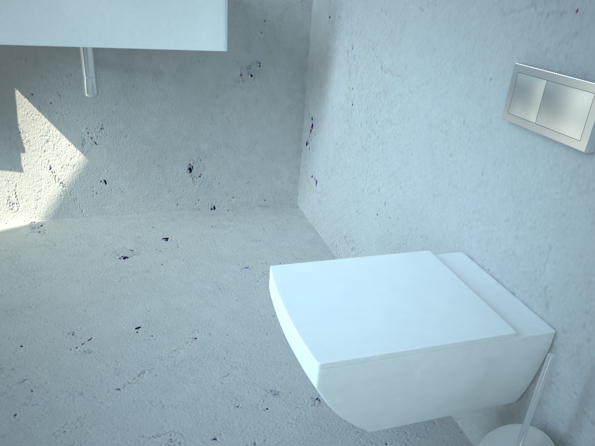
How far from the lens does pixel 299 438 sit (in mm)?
1120

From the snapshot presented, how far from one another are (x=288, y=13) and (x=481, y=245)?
48.8 inches

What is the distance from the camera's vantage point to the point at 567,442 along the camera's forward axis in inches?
34.5

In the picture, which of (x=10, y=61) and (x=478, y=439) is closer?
(x=478, y=439)

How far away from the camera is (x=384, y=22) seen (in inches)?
54.6

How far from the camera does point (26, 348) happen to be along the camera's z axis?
1316 millimetres

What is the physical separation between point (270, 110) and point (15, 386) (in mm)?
1296

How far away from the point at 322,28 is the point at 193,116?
58cm

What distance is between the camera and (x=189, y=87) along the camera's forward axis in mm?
1903

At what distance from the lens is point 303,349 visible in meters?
0.79

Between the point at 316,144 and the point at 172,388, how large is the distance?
1.08 metres

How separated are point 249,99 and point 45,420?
131cm

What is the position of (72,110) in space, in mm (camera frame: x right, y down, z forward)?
(-793, -397, 1820)

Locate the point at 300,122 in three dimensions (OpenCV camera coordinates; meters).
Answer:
(0.01, -0.41, 2.09)

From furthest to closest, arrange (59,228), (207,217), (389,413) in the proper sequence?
1. (207,217)
2. (59,228)
3. (389,413)

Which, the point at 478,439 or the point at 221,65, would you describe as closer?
the point at 478,439

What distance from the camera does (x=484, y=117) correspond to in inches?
40.3

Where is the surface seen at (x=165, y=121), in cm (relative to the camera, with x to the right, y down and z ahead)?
(-49, -38, 193)

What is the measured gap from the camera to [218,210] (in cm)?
214

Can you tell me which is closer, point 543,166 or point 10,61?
point 543,166

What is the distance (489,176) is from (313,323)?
474mm

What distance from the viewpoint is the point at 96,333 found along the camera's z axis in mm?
1389

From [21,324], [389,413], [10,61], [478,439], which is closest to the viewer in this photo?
[389,413]
